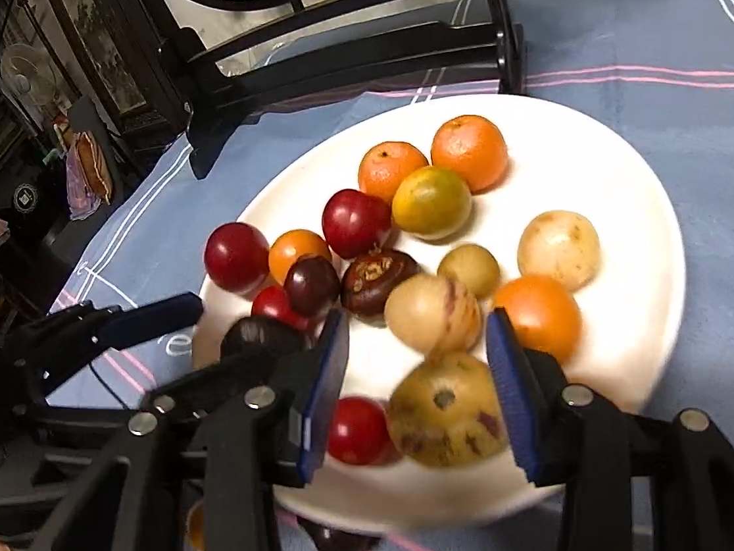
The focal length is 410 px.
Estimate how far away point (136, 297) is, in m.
0.293
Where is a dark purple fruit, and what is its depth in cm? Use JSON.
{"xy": [312, 282], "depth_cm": 18.1}
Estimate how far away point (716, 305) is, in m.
0.144
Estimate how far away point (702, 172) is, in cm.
18.8
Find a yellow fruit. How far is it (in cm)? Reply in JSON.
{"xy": [433, 199], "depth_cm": 20.5}
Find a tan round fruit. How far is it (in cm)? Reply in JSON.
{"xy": [444, 413], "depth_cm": 12.6}
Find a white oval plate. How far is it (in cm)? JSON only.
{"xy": [568, 164], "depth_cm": 21.3}
